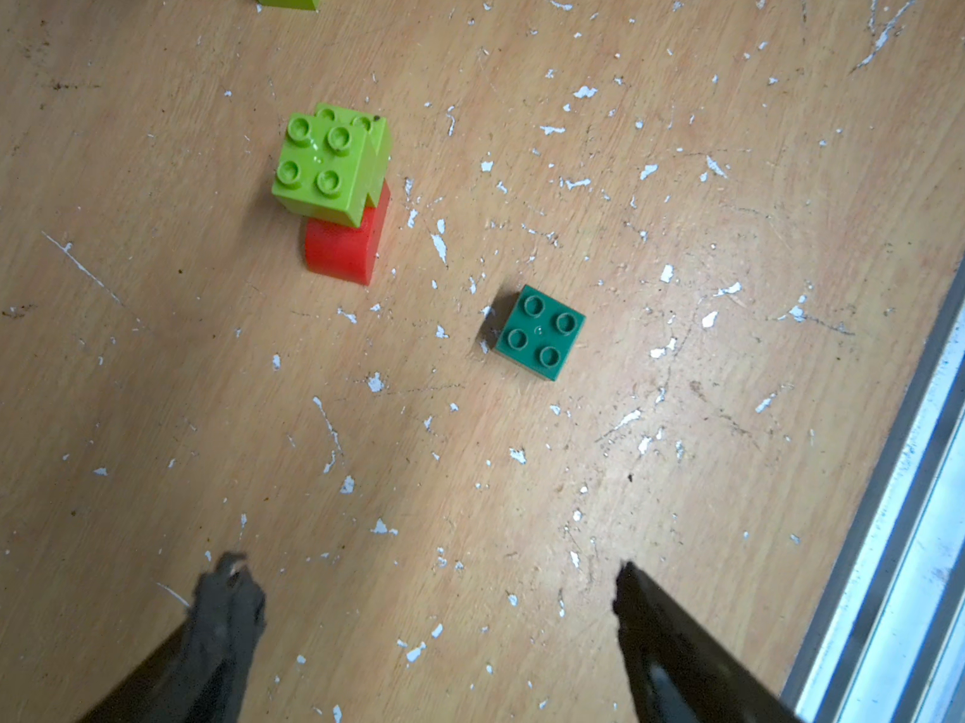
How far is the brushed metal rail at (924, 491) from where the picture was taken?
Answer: 20.2cm
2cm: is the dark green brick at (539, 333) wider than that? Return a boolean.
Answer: True
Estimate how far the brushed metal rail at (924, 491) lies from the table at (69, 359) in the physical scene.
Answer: 43.1cm
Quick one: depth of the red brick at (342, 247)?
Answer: 20.2cm
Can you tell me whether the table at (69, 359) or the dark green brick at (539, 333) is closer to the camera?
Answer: The dark green brick
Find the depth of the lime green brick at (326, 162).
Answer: 16.4cm
